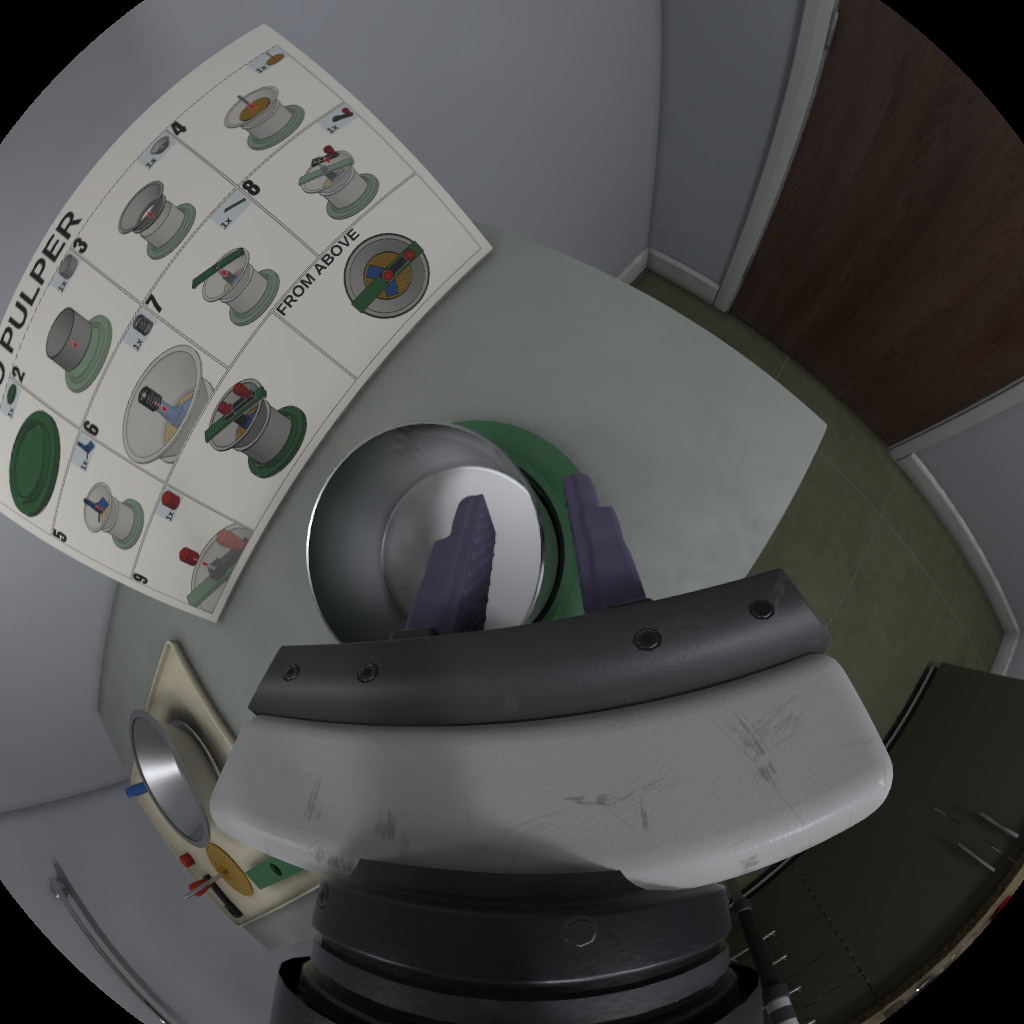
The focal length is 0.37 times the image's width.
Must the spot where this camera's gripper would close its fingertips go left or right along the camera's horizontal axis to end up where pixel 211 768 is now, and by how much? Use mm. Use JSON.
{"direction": "left", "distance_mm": 319}

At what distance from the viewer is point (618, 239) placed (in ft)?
2.920

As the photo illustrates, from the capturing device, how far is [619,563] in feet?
0.303

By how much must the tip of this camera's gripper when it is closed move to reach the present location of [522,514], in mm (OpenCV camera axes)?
(0, 4, 68)

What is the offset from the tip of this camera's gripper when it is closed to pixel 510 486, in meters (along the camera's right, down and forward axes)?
(-0.007, -0.013, 0.072)

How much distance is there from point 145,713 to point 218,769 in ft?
0.319

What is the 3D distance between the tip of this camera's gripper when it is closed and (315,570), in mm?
107

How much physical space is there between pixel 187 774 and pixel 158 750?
0.445ft

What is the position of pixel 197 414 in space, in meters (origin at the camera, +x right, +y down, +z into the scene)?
(-0.225, -0.070, 0.200)

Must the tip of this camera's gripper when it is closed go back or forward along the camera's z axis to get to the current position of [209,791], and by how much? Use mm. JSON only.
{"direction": "forward", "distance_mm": 64}

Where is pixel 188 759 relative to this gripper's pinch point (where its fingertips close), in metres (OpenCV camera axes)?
(-0.319, 0.241, 0.062)

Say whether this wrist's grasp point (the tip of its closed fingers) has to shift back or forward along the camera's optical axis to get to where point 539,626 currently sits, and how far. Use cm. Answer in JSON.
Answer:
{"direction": "back", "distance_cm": 8.8}

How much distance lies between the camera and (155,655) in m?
0.297

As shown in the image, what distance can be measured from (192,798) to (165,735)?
138mm

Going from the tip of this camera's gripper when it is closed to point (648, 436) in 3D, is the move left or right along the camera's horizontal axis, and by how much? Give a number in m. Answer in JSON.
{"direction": "right", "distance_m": 0.081}

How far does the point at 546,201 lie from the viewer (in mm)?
579

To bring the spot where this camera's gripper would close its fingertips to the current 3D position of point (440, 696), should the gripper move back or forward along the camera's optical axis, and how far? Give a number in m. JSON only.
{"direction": "back", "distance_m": 0.096}

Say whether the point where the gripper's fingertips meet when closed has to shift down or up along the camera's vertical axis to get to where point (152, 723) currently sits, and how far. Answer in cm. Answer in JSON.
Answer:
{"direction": "down", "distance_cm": 21.0}

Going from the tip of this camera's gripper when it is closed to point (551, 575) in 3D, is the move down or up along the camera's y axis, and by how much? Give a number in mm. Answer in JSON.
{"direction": "down", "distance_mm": 33}

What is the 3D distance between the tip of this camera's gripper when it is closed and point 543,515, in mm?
10
